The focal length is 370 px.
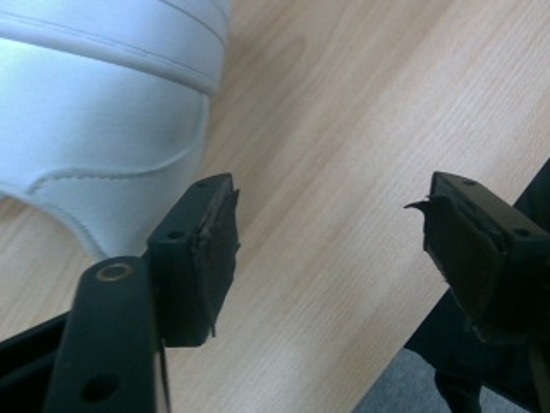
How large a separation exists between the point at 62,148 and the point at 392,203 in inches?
5.01

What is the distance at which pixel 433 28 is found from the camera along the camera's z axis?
161mm

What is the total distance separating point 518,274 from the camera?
2.79 inches

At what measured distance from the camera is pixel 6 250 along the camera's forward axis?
174 mm

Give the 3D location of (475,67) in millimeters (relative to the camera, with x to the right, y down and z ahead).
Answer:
(91, -63, 161)

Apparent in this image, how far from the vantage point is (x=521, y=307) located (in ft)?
0.240

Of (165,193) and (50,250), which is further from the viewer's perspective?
(50,250)

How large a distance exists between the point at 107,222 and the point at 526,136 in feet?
0.581

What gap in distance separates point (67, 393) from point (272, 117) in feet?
0.442

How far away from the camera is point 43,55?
100mm

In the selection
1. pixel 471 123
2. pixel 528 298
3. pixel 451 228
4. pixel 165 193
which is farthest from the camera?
pixel 471 123

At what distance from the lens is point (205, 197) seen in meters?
0.096

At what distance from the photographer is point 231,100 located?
168mm

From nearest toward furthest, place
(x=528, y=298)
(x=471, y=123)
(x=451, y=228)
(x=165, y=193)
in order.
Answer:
1. (x=528, y=298)
2. (x=451, y=228)
3. (x=165, y=193)
4. (x=471, y=123)

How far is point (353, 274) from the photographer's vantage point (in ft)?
0.555

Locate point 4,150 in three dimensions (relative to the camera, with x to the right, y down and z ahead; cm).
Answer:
(-7.1, -1.5, 10.4)

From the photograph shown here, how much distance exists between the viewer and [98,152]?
0.111 m

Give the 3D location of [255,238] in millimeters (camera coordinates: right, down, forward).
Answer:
(-8, 14, 170)

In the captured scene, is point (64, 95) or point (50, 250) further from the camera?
point (50, 250)

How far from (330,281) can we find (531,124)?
0.386 feet

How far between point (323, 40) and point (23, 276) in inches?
6.71

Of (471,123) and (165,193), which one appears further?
(471,123)

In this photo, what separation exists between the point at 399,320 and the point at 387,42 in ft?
0.418
